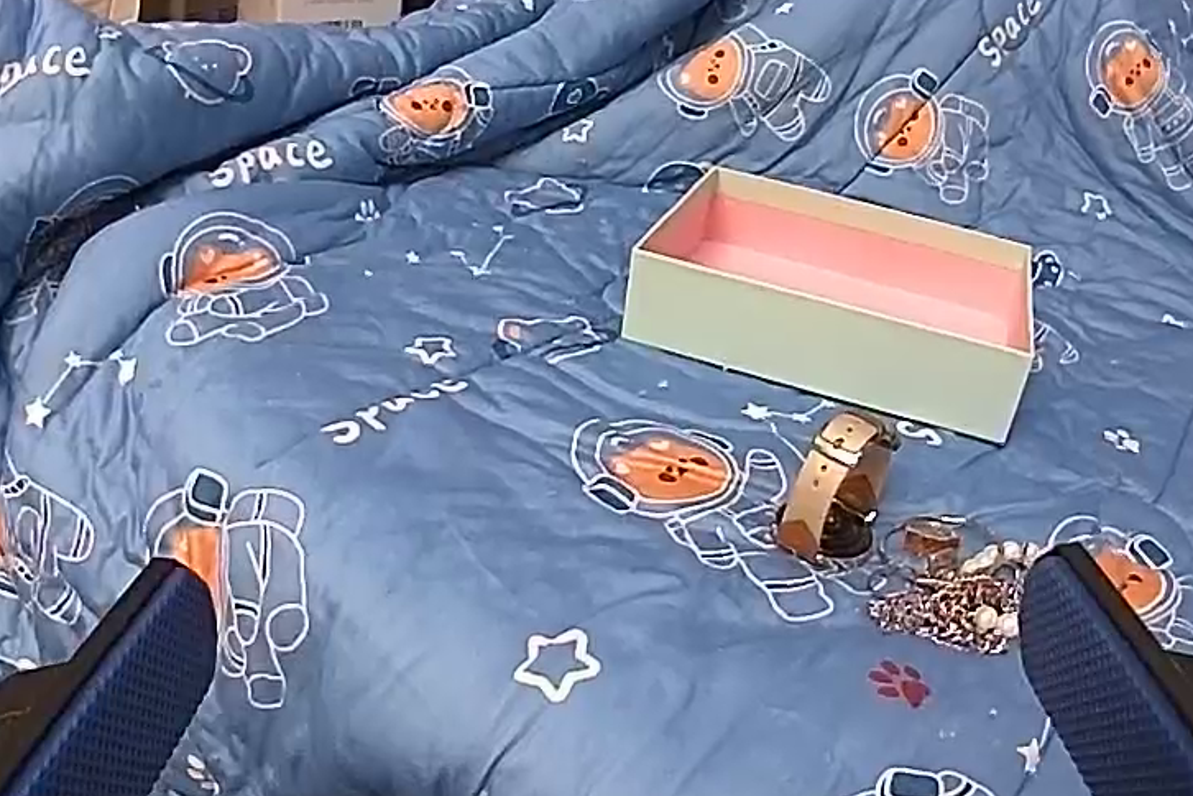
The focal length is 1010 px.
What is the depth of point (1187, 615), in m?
0.35
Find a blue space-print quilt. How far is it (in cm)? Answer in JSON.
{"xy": [280, 308], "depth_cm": 45.7}
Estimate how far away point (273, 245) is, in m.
0.50
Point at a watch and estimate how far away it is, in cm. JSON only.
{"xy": [829, 515], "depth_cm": 35.6}
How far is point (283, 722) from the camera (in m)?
0.32
